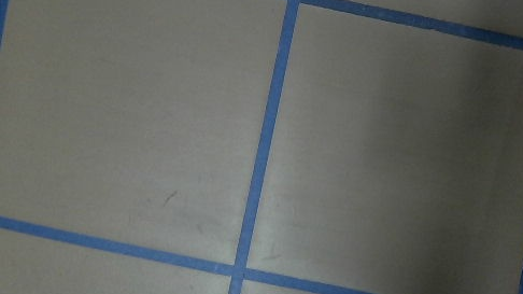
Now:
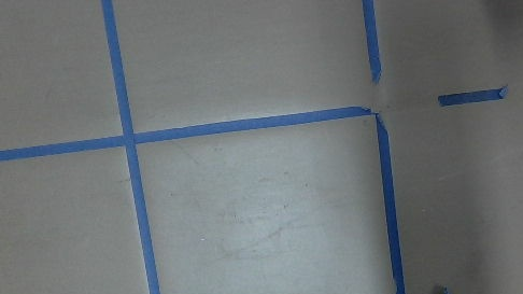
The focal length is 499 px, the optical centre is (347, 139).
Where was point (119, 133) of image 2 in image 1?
[231, 262]
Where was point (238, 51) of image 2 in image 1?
[387, 220]
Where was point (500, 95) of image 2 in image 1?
out of view
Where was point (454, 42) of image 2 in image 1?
out of view
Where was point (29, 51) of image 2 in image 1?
[168, 145]
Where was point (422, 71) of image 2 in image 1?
out of view
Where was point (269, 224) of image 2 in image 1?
out of view
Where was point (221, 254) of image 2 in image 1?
out of view
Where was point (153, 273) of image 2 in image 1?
out of view
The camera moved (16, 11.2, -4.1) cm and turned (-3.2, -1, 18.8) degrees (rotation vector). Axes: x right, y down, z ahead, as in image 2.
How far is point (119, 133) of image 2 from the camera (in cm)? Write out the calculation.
Same point in image 1: (231, 262)
Lens distortion: small
With the camera's turn undone = (231, 262) rotated by (3.2, 1, -18.8) degrees = (282, 262)
Shift in x = 282 - 119 = 163 px
Pixels from centre = 282 - 347 = -65 px
Depth = (focal length * move right - pixels from centre * move ahead) / shift = (499 * 16 - (-65) * (-4.1)) / 163 = (7984 - 266.5) / 163 = 7717.5 / 163 = 47.3 cm
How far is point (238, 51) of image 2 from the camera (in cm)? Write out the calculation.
Same point in image 1: (387, 220)
Lens distortion: small
With the camera's turn undone = (387, 220) rotated by (3.2, 1, -18.8) degrees = (415, 174)
Shift in x = 415 - 238 = 177 px
Pixels from centre = 415 - 347 = 68 px
Depth = (focal length * move right - pixels from centre * move ahead) / shift = (499 * 16 - 68 * (-4.1)) / 177 = (7984 - (-278.8)) / 177 = 8262.8 / 177 = 46.7 cm
